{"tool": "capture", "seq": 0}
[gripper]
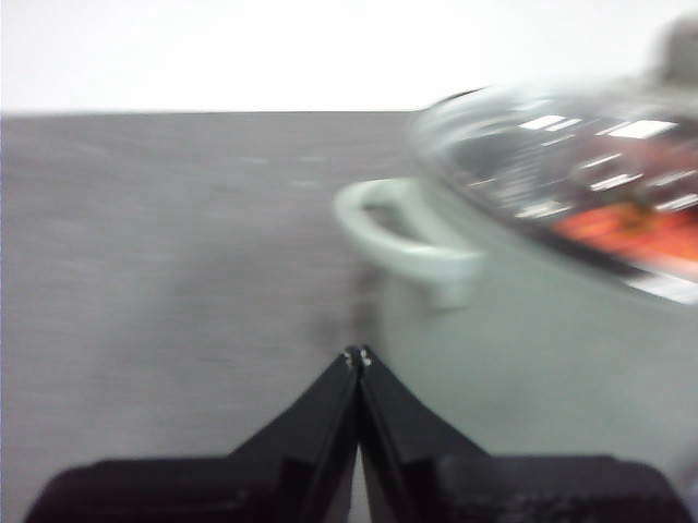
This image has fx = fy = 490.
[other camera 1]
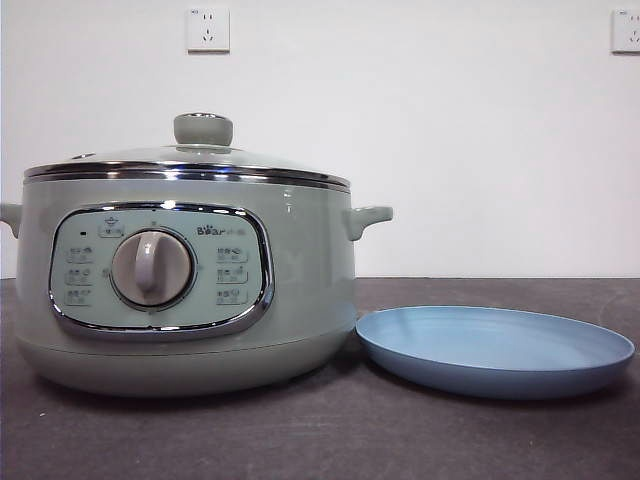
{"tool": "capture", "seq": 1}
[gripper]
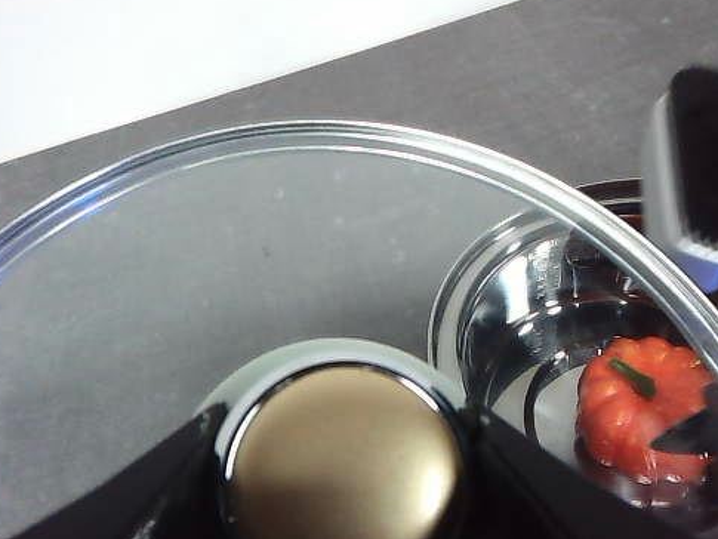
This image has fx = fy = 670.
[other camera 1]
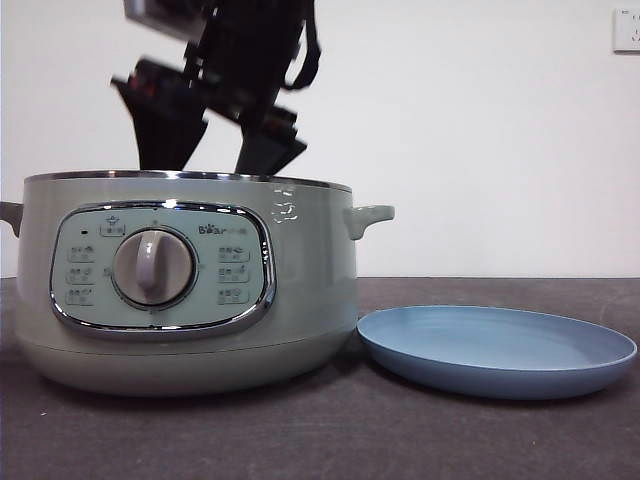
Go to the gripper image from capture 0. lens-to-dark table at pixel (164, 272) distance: 0.371 m
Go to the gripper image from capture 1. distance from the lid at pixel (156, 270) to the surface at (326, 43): 0.344 m
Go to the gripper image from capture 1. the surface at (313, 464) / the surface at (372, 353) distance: 0.021 m
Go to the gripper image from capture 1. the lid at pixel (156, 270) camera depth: 0.654 m
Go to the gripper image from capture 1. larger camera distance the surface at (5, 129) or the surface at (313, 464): the surface at (5, 129)
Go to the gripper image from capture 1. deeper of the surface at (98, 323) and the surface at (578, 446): the surface at (98, 323)
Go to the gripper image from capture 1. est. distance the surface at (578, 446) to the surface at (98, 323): 0.439 m
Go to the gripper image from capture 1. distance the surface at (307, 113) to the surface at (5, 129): 0.343 m
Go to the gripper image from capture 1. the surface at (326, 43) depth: 0.801 m
